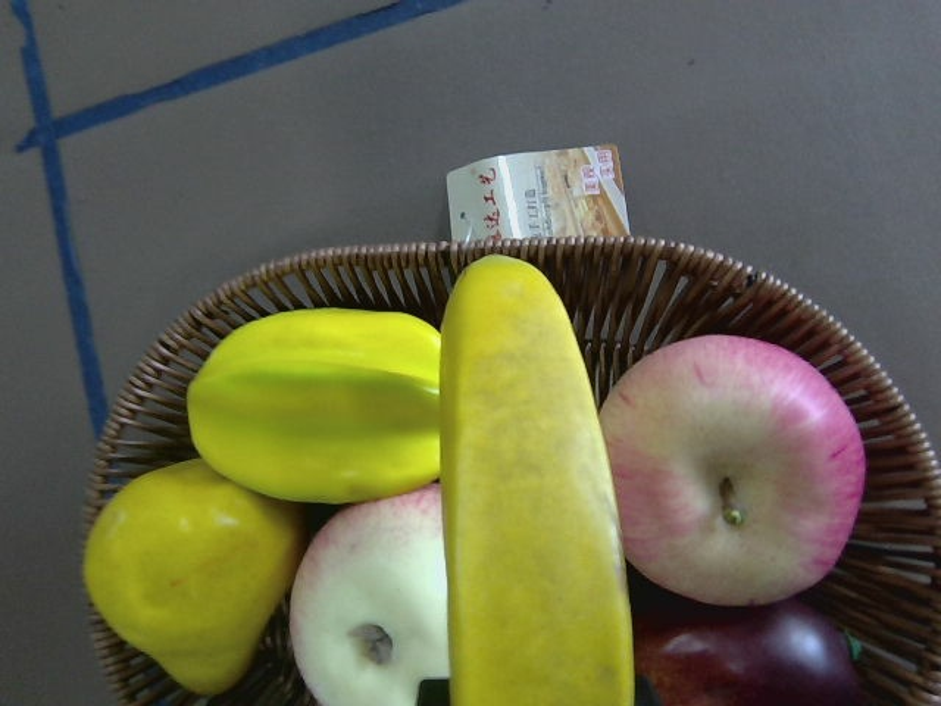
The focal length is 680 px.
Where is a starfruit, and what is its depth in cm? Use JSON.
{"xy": [312, 405], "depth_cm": 22.4}
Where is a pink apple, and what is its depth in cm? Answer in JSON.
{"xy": [732, 441], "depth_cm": 19.2}
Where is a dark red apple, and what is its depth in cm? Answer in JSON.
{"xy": [780, 653], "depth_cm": 20.9}
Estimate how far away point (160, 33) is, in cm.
31.9
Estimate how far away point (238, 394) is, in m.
0.23
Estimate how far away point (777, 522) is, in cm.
19.1
